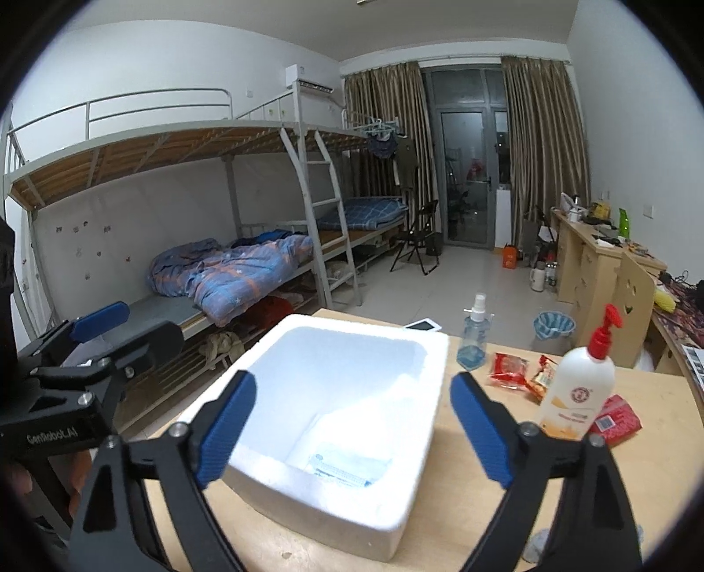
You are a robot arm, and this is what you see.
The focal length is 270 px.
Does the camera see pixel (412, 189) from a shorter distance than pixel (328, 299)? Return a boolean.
false
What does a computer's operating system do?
It manages the hardware and lets other programs run on the computer.
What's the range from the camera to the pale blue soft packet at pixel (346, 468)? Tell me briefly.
Estimated at 0.24 m.
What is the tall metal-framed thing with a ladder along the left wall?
It is a bunk bed.
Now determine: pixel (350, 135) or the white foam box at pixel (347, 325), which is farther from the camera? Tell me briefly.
Looks like pixel (350, 135).
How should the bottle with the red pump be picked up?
Grip it around its body and keep it upright, without pressing down on the pump.
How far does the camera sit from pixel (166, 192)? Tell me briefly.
The depth is 1.72 m.
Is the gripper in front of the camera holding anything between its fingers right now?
No, its blue-padded fingers are open and nothing is gripped between them.
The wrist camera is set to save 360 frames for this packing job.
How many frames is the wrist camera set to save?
It is set to save 360 frames.
